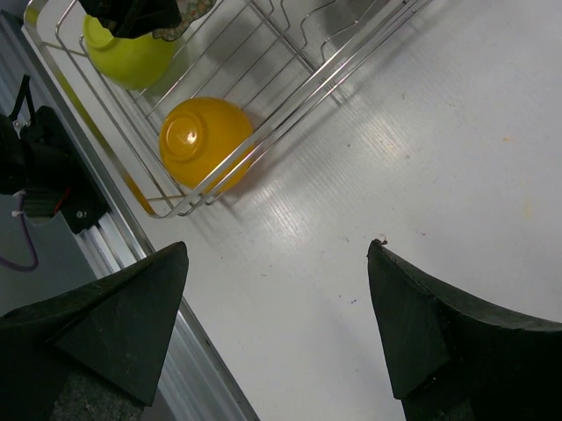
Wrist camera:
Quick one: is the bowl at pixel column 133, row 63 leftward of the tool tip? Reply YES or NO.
YES.
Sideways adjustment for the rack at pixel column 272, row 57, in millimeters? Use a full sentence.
Laterally, the rack at pixel column 272, row 57 lies away from the gripper tips by 16 millimeters left.
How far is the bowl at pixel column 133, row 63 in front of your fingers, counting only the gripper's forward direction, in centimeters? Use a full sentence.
Along the gripper's pointing direction, the bowl at pixel column 133, row 63 lies ahead of the fingertips by 30.4 centimeters.
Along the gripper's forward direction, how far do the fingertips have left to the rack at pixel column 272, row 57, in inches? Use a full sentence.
Along the gripper's pointing direction, the rack at pixel column 272, row 57 lies ahead of the fingertips by 12.5 inches.
